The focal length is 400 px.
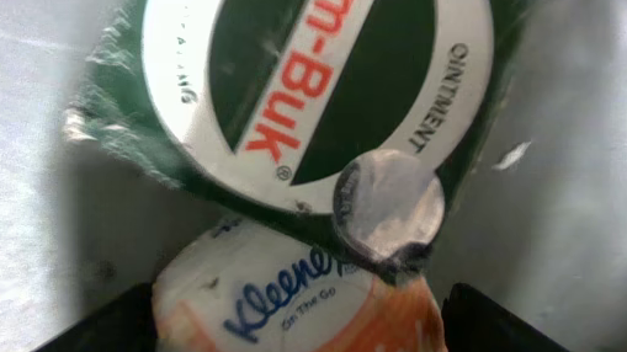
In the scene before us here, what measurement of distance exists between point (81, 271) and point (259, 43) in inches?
2.61

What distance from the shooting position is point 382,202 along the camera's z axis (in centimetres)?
6.4

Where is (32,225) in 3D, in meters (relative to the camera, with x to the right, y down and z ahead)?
(-0.060, 0.011, 0.082)

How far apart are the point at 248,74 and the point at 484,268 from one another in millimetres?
114

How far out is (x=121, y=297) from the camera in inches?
3.31

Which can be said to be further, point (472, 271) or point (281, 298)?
point (472, 271)

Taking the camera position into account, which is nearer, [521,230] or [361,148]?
[361,148]

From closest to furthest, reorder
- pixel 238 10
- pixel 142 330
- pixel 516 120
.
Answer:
pixel 238 10, pixel 142 330, pixel 516 120

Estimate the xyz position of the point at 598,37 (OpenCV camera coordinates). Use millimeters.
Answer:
(92, -45, 131)

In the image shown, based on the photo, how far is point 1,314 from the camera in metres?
0.084

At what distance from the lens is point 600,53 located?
0.436 ft

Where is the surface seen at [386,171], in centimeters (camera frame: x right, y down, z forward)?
(1.1, -0.1, 6.4)

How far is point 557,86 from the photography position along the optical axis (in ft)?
0.436

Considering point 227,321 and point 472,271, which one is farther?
point 472,271

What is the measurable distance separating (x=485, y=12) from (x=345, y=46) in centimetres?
2.3

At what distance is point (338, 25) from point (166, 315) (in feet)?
0.207

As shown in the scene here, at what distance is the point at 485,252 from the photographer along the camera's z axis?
138 millimetres

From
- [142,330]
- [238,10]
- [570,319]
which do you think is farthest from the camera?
[570,319]

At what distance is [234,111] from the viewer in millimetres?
61

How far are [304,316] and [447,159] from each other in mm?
41

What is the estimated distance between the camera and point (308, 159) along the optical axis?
6.3 centimetres

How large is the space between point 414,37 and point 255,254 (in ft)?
0.161

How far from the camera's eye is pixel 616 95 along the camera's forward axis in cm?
13.9
